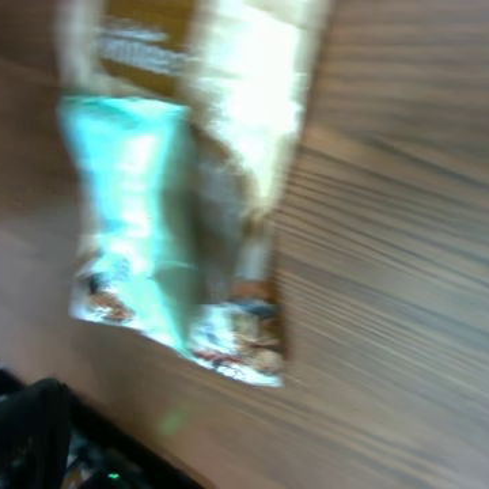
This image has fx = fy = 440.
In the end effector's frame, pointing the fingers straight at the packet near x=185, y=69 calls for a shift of 1.9 inches to the left and 2.4 inches up.
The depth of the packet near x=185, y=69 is 7.0 inches.
